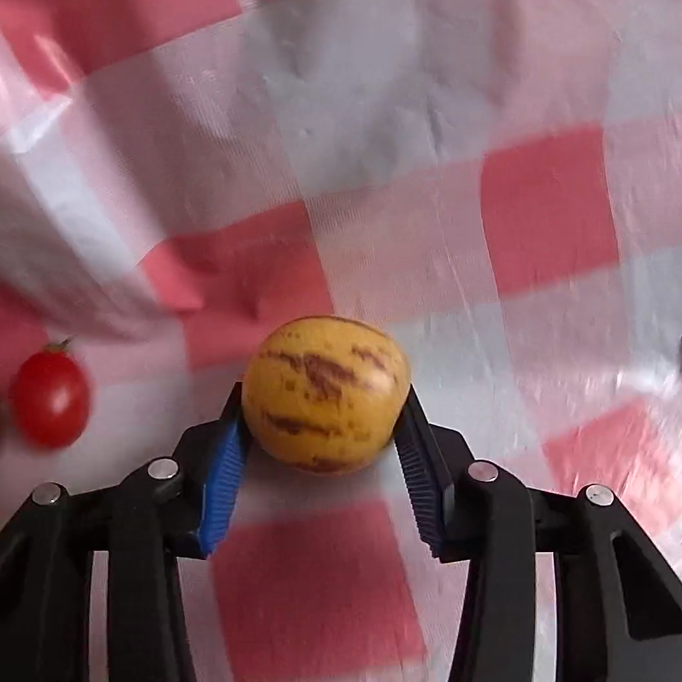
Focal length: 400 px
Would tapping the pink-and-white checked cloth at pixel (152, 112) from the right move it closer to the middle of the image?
No.
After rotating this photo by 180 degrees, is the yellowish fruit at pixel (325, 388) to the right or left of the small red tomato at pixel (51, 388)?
Left.
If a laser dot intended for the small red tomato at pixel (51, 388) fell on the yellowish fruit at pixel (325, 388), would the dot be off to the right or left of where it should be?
Right.
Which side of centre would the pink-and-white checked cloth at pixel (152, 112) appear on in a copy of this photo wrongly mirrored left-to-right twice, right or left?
Left.
